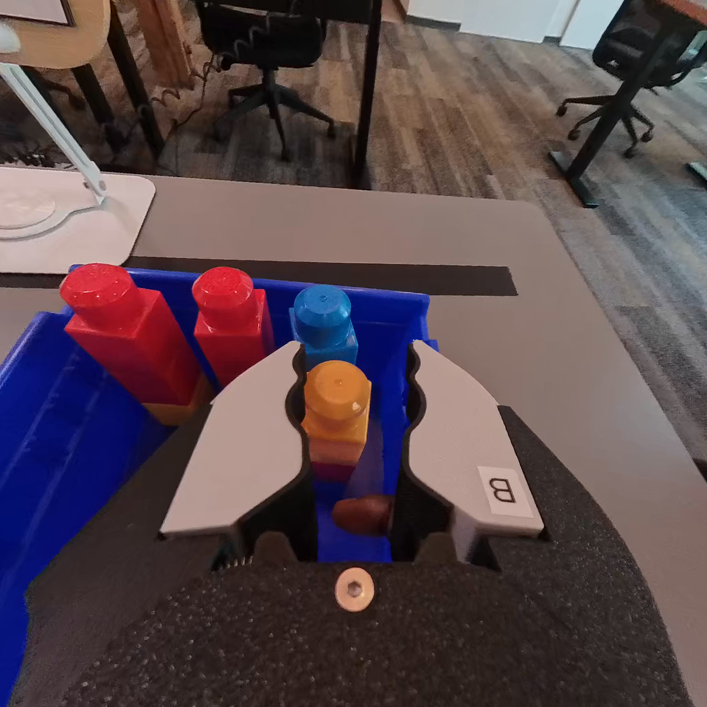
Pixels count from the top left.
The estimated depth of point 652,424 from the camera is 286 millimeters.
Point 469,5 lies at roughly 3294 millimeters from the camera.
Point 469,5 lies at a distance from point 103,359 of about 4793 millimeters.
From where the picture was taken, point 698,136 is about 2548 millimeters away.
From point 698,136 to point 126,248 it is 4002 millimeters.
